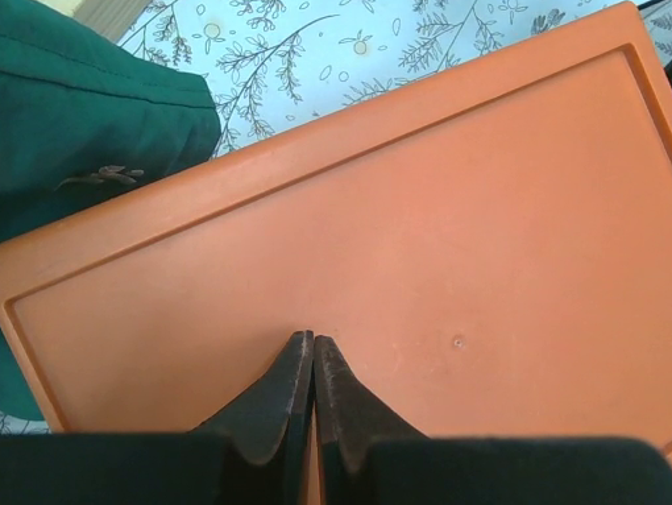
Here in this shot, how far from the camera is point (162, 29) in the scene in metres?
0.297

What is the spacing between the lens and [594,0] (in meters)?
0.377

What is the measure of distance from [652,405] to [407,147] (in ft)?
0.405

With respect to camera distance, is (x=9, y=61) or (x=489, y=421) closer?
(x=9, y=61)

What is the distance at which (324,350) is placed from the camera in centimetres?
12.6

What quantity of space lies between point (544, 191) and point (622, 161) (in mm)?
33

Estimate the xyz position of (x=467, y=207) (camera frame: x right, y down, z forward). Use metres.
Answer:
(0.042, -0.014, 0.169)

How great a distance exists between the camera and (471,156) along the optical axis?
6.73 inches

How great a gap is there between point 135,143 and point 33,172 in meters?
0.037

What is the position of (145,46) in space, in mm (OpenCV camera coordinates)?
(-108, -116, 293)

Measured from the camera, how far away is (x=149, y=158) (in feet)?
0.551

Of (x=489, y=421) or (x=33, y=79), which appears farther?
(x=489, y=421)

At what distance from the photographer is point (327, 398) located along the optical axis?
0.306 feet

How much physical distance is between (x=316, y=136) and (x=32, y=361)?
0.101 metres

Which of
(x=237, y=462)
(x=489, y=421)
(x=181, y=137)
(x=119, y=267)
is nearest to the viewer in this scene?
(x=237, y=462)

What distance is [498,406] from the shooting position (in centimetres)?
16.5

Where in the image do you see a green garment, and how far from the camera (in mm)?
(25,161), 120 mm

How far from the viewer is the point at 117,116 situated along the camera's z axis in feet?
0.471
